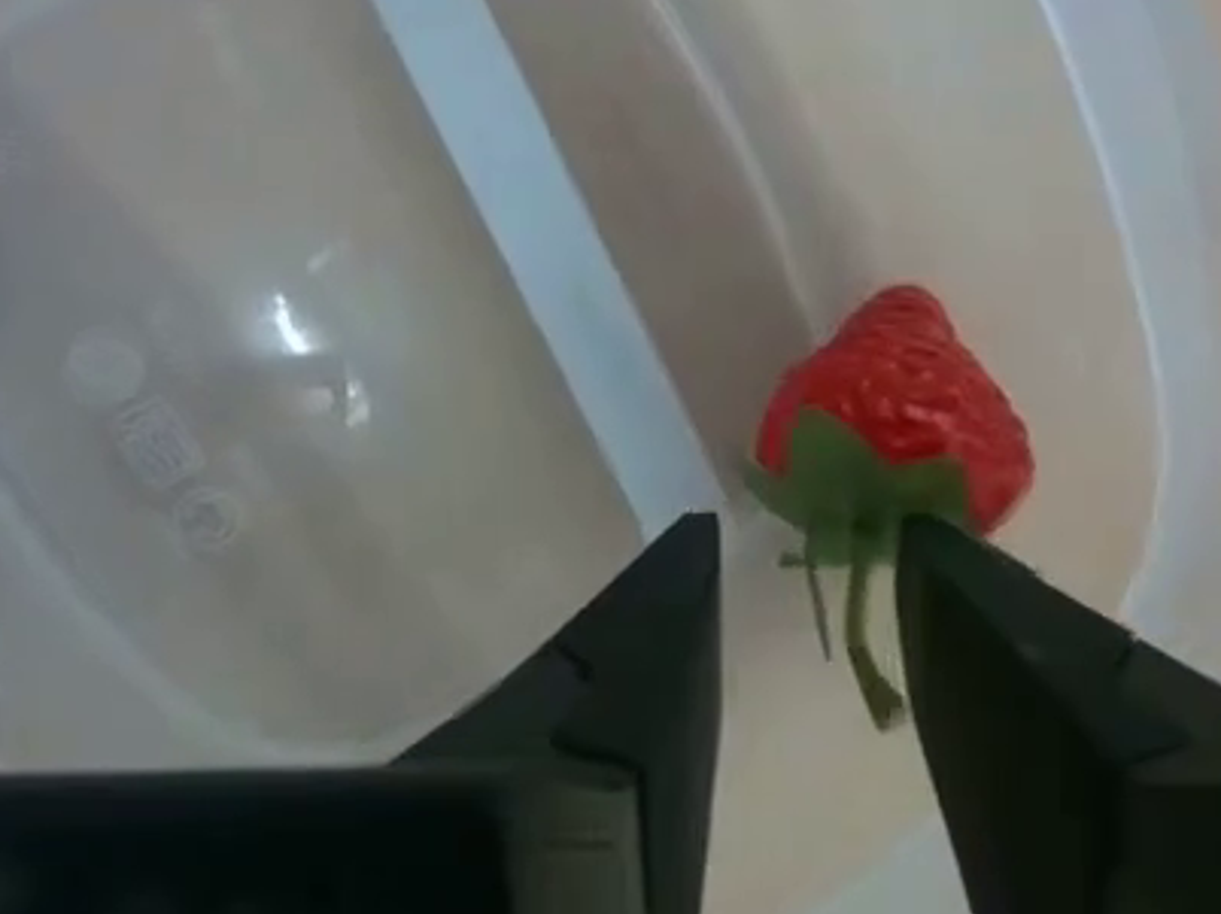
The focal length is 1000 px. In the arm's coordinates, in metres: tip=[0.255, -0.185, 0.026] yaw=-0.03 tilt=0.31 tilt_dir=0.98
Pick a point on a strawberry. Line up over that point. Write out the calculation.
Strawberry: pixel (888, 432)
Where the gripper would land: (804, 528)
Offset right in the image ≈ 0.009 m
Offset up in the image ≈ 0.012 m
Image right, in the arm's axes = (cos(yaw), sin(yaw)) = (cos(-0.03), sin(-0.03)) = (1.000, -0.030)
Image up, in the arm's axes = (-sin(yaw), cos(yaw)) = (0.030, 1.000)
Move = offset right · image right + offset up · image up = 0.009 · (1.000, -0.030) + 0.012 · (0.030, 1.000) = (0.009, 0.012) m
Goal = tip + move = (0.255, -0.185) + (0.009, 0.012) = (0.264, -0.173) m
Distance to move = √(0.009² + 0.012²) = 0.015 m
Already lined up (within 0.02 m)? 0.015 < 0.02, so yes
